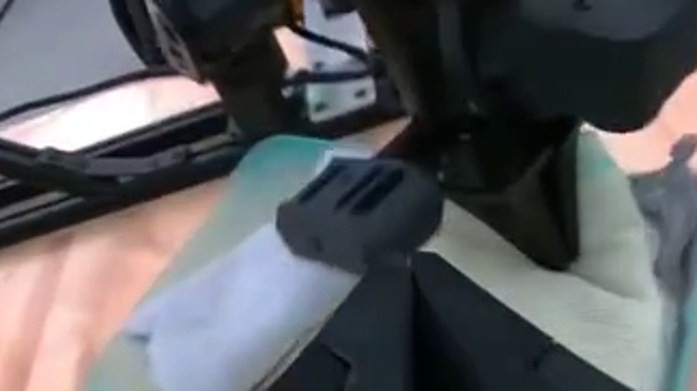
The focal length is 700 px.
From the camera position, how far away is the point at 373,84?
0.500 m

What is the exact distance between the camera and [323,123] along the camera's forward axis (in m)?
0.494

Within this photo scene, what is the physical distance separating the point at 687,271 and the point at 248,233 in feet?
0.686

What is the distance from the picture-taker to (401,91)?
9.69 inches

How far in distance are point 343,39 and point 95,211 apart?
235 mm

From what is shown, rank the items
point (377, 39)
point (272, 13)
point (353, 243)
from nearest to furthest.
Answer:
point (353, 243)
point (377, 39)
point (272, 13)

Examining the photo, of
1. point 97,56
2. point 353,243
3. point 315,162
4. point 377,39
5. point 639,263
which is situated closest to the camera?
point 353,243

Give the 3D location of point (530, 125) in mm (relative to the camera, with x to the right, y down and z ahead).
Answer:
(63, -25, 244)

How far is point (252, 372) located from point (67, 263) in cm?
27.1

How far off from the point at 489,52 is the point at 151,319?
202 mm

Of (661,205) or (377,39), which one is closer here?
(377,39)

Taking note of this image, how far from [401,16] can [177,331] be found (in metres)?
0.178

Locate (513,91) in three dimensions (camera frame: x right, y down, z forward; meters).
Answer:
(0.053, -0.034, 0.225)

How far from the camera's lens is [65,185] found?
1.695ft

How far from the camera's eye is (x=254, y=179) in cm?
39.9

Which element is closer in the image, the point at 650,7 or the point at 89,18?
the point at 650,7

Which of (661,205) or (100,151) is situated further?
(100,151)

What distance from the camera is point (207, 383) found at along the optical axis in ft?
0.982

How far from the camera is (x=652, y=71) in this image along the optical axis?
185mm

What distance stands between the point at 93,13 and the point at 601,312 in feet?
10.557

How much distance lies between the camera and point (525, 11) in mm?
201

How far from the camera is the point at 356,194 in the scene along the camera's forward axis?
8.74 inches

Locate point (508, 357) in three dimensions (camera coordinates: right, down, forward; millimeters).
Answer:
(16, 16, 72)
